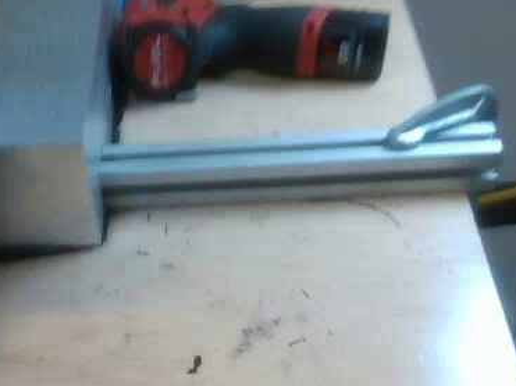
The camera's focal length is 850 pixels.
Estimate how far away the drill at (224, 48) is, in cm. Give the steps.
Physical span ≈ 18.9 cm
Endpoints: (118, 31), (379, 74)
Apparent span = √((379 - 118)² + (74 - 31)²) = 265 px
Depth = focal length · physical span / apparent span = 850 · 18.9 / 265 = 60.6 cm
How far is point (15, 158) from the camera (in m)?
0.477
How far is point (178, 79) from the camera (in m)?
0.621
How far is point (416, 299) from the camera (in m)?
0.465
